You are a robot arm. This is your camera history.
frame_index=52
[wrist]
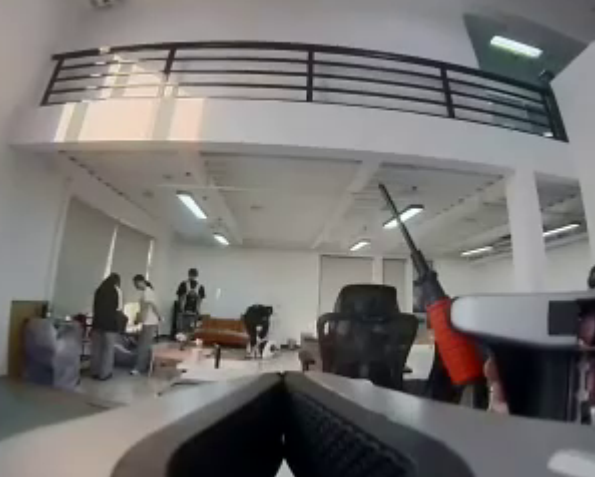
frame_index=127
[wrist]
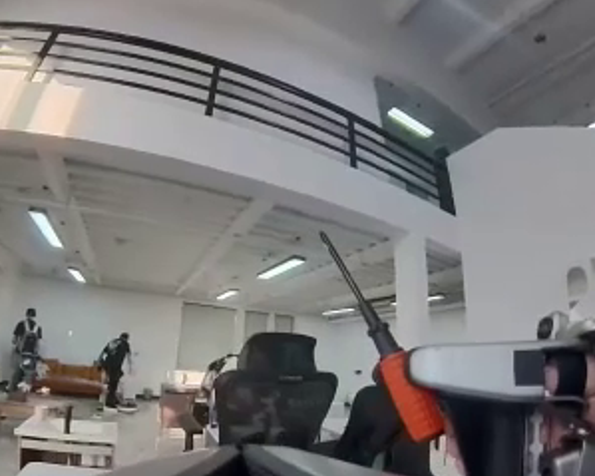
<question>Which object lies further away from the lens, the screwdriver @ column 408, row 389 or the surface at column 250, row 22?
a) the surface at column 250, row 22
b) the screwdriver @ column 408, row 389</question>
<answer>a</answer>
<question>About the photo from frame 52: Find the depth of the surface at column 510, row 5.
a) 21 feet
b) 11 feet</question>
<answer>b</answer>
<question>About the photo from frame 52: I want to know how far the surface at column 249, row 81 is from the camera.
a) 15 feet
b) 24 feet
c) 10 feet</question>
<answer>c</answer>
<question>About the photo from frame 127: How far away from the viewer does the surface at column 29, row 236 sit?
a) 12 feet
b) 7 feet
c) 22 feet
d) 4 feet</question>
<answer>a</answer>
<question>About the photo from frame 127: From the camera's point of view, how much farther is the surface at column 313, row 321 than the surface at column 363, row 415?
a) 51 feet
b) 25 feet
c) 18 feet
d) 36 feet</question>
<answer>c</answer>
